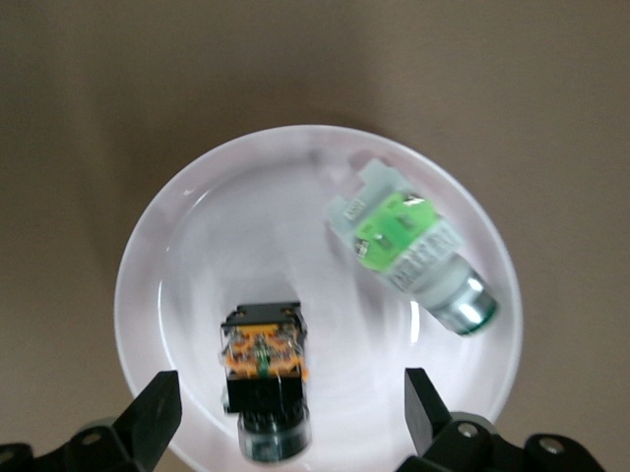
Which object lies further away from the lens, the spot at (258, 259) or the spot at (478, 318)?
spot at (258, 259)
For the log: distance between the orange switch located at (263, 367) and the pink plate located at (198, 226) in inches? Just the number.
2.8
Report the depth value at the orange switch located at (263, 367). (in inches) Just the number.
6.5
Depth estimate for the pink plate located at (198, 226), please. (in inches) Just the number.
7.1
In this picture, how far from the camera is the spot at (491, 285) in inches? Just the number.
6.6
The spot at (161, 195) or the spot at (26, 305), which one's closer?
spot at (161, 195)
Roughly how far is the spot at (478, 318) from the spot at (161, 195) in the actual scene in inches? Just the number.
5.6
